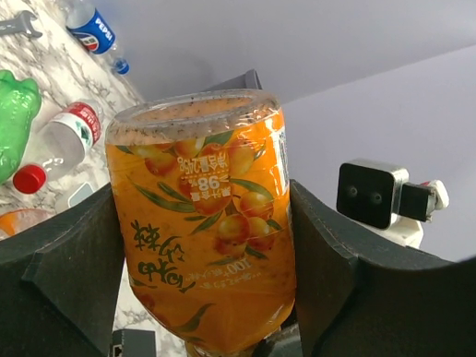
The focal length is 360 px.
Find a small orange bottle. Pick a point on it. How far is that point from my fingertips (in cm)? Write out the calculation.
Where the fingertips would meet: at (208, 186), depth ≈ 14.9 cm
Small orange bottle: at (197, 161), depth ≈ 10.3 cm
Forward = object depth − fingertip depth = 10.3 − 14.9 = -4.6 cm
Right of the fingertips ≈ -0.1 cm
Down from the fingertips ≈ -1.3 cm
Distance = √(forward² + right² + down²) = √((-4.6)² + (-0.1)² + (-1.3)²) = 4.8 cm
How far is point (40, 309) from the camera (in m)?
0.07
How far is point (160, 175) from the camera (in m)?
0.10
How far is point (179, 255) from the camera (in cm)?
10.8
